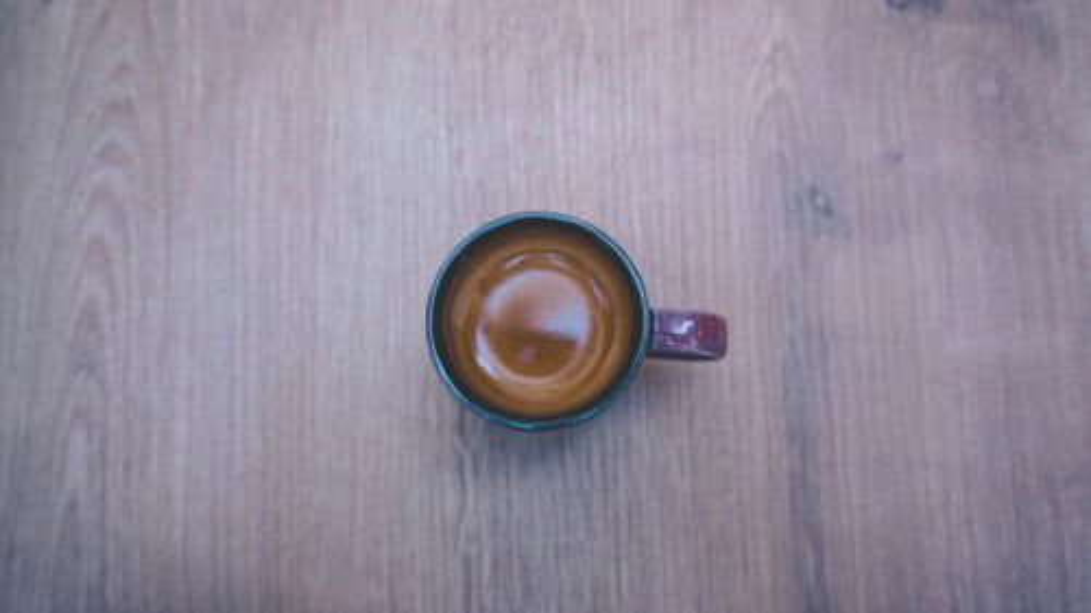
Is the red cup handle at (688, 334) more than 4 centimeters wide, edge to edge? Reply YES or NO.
NO
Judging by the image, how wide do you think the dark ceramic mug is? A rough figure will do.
9 centimeters
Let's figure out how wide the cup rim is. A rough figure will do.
8 centimeters
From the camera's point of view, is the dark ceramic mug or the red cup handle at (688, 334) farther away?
the dark ceramic mug
